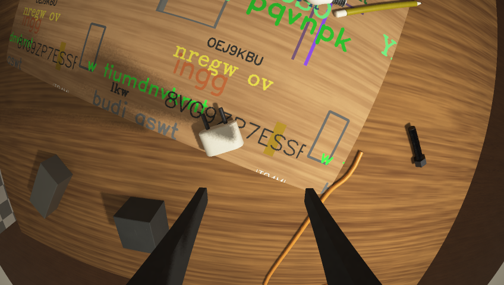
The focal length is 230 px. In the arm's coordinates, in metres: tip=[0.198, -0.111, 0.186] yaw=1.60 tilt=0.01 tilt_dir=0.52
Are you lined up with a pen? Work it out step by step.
Pen: pixel (375, 8)
Going straight down, the gripper lands at: (255, 147)
Offset right in the image ≈ 0.128 m
Offset up in the image ≈ 0.156 m
Image right, in the arm's axes = (cos(yaw), sin(yaw)) = (cos(1.60), sin(1.60)) = (-0.029, 1.000)
Image up, in the arm's axes = (-sin(yaw), cos(yaw)) = (-1.000, -0.029)
Move = offset right · image right + offset up · image up = 0.128 · (-0.029, 1.000) + 0.156 · (-1.000, -0.029) = (-0.160, 0.123) m
Goal = tip + move = (0.198, -0.111) + (-0.160, 0.123) = (0.038, 0.012) m
Length of the move = √((-0.160)² + 0.123²) = 0.202 m
Lined up (within 0.02 m)? 0.202 ≥ 0.02, so no
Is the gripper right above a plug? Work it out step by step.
Plug: pixel (220, 136)
Going straight down, the gripper lands at: (255, 147)
Offset right in the image ≈ -0.033 m
Offset up in the image ≈ 0.018 m
Image right, in the arm's axes = (cos(yaw), sin(yaw)) = (cos(1.60), sin(1.60)) = (-0.029, 1.000)
Image up, in the arm's axes = (-sin(yaw), cos(yaw)) = (-1.000, -0.029)
Move = offset right · image right + offset up · image up = -0.033 · (-0.029, 1.000) + 0.018 · (-1.000, -0.029) = (-0.017, -0.034) m
Goal = tip + move = (0.198, -0.111) + (-0.017, -0.034) = (0.181, -0.145) m
Length of the move = √((-0.017)² + (-0.034)²) = 0.038 m
Lined up (within 0.02 m)? 0.038 ≥ 0.02, so no
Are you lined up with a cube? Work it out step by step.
Cube: pixel (141, 224)
Going straight down, the gripper lands at: (255, 147)
Offset right in the image ≈ -0.123 m
Offset up in the image ≈ -0.072 m
Image right, in the arm's axes = (cos(yaw), sin(yaw)) = (cos(1.60), sin(1.60)) = (-0.029, 1.000)
Image up, in the arm's axes = (-sin(yaw), cos(yaw)) = (-1.000, -0.029)
Move = offset right · image right + offset up · image up = -0.123 · (-0.029, 1.000) + (-0.072) · (-1.000, -0.029) = (0.076, -0.121) m
Goal = tip + move = (0.198, -0.111) + (0.076, -0.121) = (0.274, -0.232) m
Length of the move = √(0.076² + (-0.121)²) = 0.143 m
Lined up (within 0.02 m)? 0.143 ≥ 0.02, so no
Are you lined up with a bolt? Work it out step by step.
Bolt: pixel (416, 148)
Going straight down, the gripper lands at: (255, 147)
Offset right in the image ≈ 0.196 m
Offset up in the image ≈ 0.001 m
Image right, in the arm's axes = (cos(yaw), sin(yaw)) = (cos(1.60), sin(1.60)) = (-0.029, 1.000)
Image up, in the arm's axes = (-sin(yaw), cos(yaw)) = (-1.000, -0.029)
Move = offset right · image right + offset up · image up = 0.196 · (-0.029, 1.000) + 0.001 · (-1.000, -0.029) = (-0.007, 0.196) m
Goal = tip + move = (0.198, -0.111) + (-0.007, 0.196) = (0.191, 0.085) m
Length of the move = √((-0.007)² + 0.196²) = 0.196 m
Lined up (within 0.02 m)? 0.196 ≥ 0.02, so no
